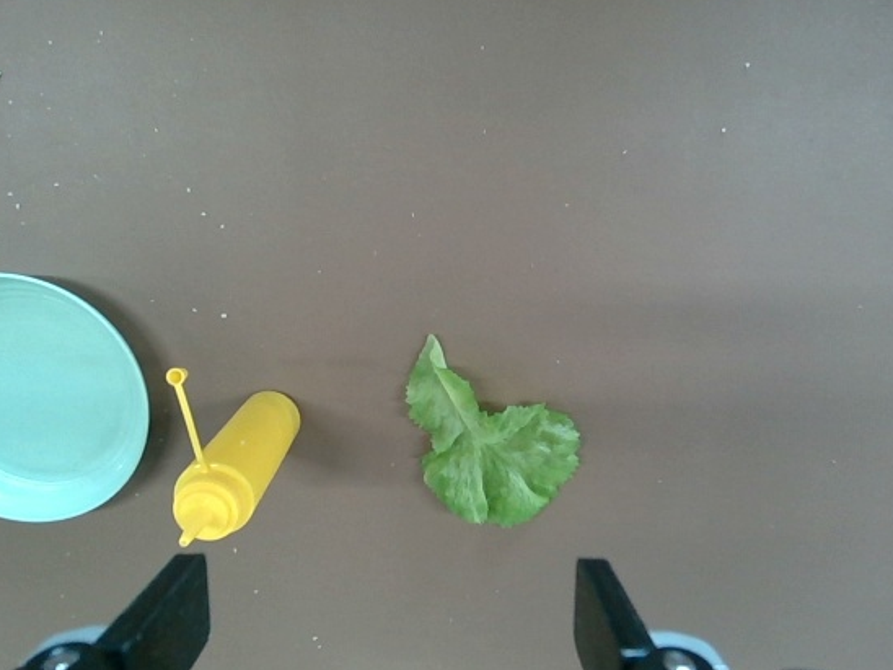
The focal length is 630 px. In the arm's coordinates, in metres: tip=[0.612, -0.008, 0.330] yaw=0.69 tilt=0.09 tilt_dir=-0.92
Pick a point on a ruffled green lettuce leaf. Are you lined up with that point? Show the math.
Ruffled green lettuce leaf: pixel (488, 447)
Going straight down, the gripper lands at: (422, 332)
Error right in the image: about 0.050 m
Error up in the image: about -0.092 m
Image right, in the arm's axes = (cos(yaw), sin(yaw)) = (cos(0.69), sin(0.69)) = (0.771, 0.637)
Image up, in the arm's axes = (-sin(yaw), cos(yaw)) = (-0.637, 0.771)
Move = error right * image right + error up * image up = 0.050 * (0.771, 0.637) + (-0.092) * (-0.637, 0.771) = (0.097, -0.039) m
New position = tip + move = (0.612, -0.008) + (0.097, -0.039) = (0.709, -0.047) m
Length of the move = sqrt(0.097^2 + (-0.039)^2) = 0.105 m
Lined up (within 0.02 m)? 0.105 >= 0.02, so no
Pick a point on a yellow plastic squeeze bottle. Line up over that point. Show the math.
Yellow plastic squeeze bottle: pixel (237, 467)
Going straight down, the gripper lands at: (422, 332)
Error right in the image: about -0.108 m
Error up in the image: about -0.054 m
Image right, in the arm's axes = (cos(yaw), sin(yaw)) = (cos(0.69), sin(0.69)) = (0.771, 0.637)
Image up, in the arm's axes = (-sin(yaw), cos(yaw)) = (-0.637, 0.771)
Move = error right * image right + error up * image up = -0.108 * (0.771, 0.637) + (-0.054) * (-0.637, 0.771) = (-0.049, -0.110) m
New position = tip + move = (0.612, -0.008) + (-0.049, -0.110) = (0.563, -0.118) m
Length of the move = sqrt((-0.049)^2 + (-0.110)^2) = 0.120 m
Already lined up (within 0.02 m)? 0.120 >= 0.02, so no
